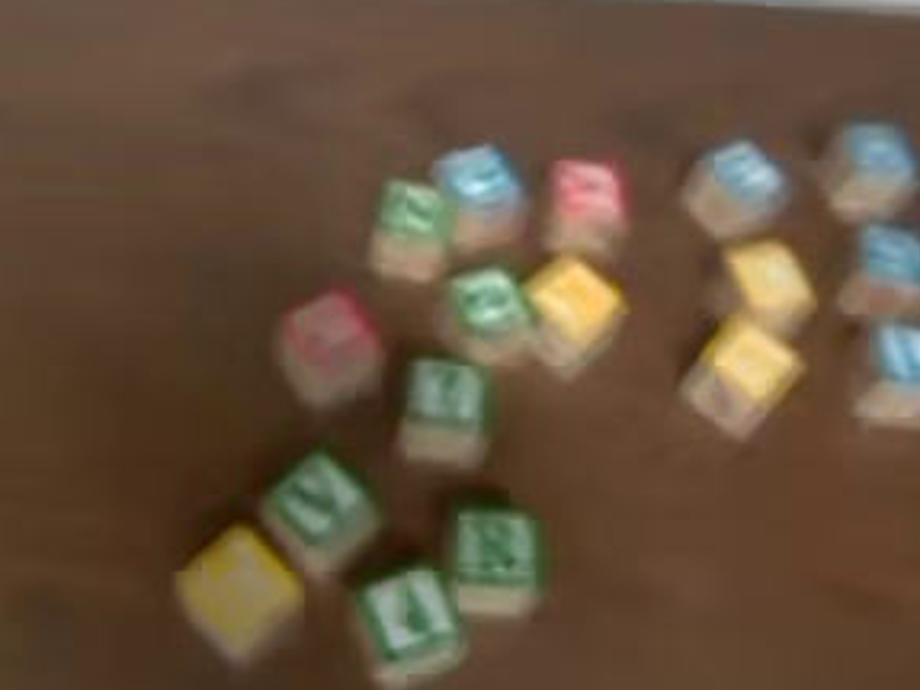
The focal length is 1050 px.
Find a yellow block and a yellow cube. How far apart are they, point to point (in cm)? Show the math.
Yellow block: pixel (751, 361), depth ≈ 42.5 cm
Yellow cube: pixel (575, 300), depth ≈ 43.1 cm
Difference in the image plane ≈ 7.5 cm
Depth difference = 43.1 − 42.5 = 0.6 cm
Distance = √(difference in the image plane² + depth difference²) = √(7.5² + 0.6²) = 7.5 cm
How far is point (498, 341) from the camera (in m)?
0.427
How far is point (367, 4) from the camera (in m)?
0.557
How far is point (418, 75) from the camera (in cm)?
53.2
